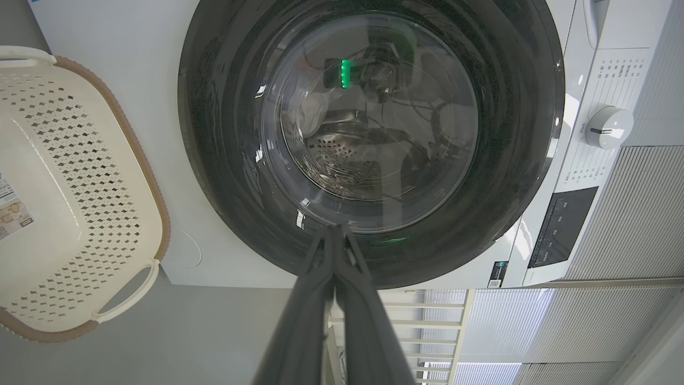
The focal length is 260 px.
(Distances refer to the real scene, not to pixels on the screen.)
**Question:** need distance pixel (504, 186) to pixel (575, 117)
**Answer:** roughly 4.1 inches

**Question:** How far off is pixel (387, 162) from pixel (102, 253)?
**Answer:** It's about 17.1 inches.

**Question:** Between pixel (575, 117) and pixel (330, 205), which is nearer the lens?
**Answer:** Pixel (575, 117).

**Question:** Estimate the distance between the camera and pixel (504, 186).
**Answer:** About 12.4 inches from the camera.

